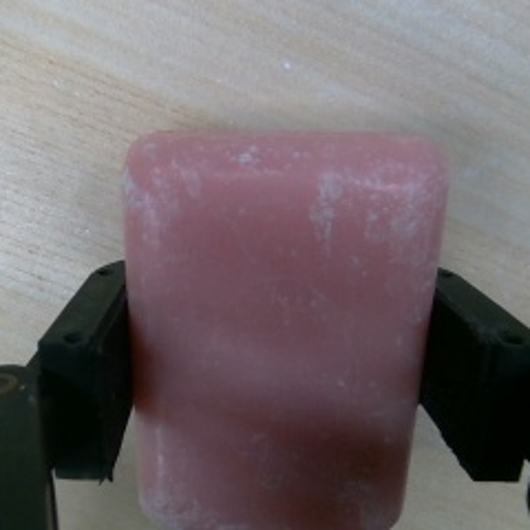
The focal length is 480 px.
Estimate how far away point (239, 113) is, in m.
0.098
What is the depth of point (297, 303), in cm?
7.3
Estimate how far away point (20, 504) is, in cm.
4.9
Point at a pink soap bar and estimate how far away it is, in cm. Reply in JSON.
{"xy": [283, 224], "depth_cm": 7.0}
